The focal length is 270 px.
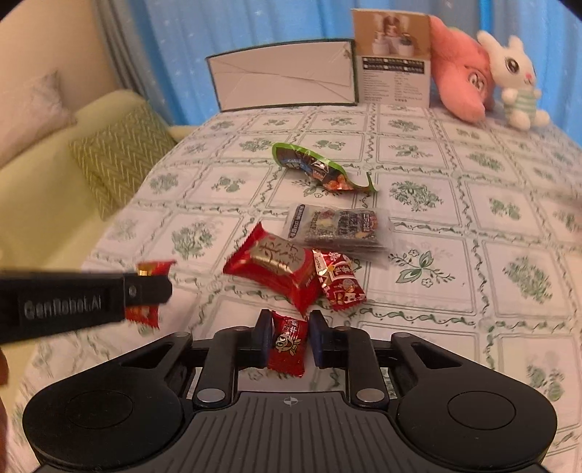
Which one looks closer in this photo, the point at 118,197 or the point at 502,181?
the point at 502,181

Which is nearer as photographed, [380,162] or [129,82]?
[380,162]

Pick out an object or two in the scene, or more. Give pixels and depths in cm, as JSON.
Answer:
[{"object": "crumpled green packet", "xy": [317, 167], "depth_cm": 25.4}, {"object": "large red packet", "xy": [273, 269], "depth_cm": 17.3}, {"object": "small red-and-white packet", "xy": [338, 280], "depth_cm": 16.9}]

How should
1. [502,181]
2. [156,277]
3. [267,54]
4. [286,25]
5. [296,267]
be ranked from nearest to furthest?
1. [156,277]
2. [296,267]
3. [502,181]
4. [267,54]
5. [286,25]

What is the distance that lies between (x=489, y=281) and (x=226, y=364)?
0.633 ft

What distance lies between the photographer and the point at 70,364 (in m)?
0.17

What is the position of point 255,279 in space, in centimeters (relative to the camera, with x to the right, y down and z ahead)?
(-2.2, 1.8, 18.0)

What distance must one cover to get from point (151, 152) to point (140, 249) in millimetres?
896

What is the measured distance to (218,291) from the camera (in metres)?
0.20

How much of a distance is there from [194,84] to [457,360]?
124.3cm

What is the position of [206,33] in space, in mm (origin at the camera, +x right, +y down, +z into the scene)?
(-313, -817, 742)

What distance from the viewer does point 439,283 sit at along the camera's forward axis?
17.4cm

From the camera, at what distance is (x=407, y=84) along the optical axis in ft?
1.23

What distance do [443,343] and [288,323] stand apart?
0.10m

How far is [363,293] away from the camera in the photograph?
17.0 centimetres

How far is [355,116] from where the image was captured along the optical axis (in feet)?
1.25

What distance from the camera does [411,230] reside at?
0.21 meters

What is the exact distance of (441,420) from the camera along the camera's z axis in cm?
4.4
